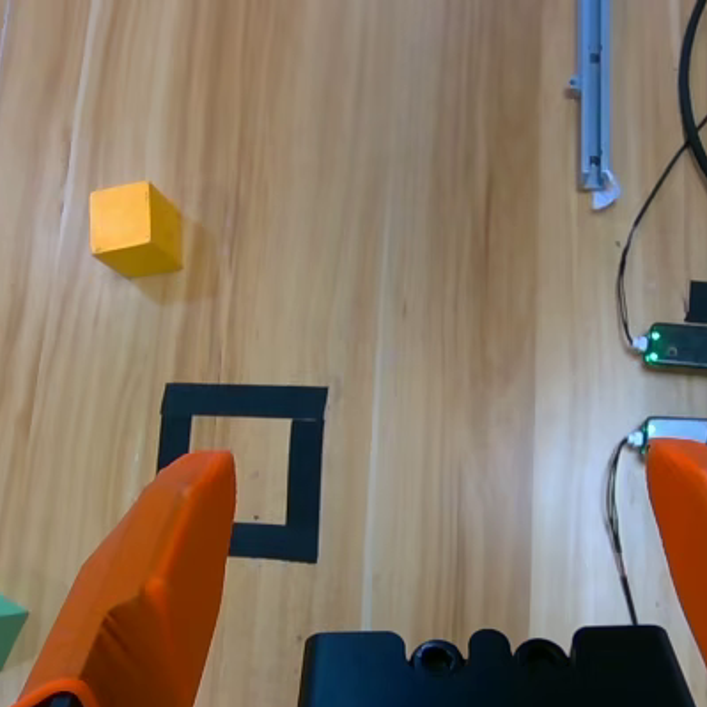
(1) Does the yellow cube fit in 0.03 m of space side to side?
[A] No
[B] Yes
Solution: A
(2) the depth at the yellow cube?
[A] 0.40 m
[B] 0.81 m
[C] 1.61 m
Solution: A
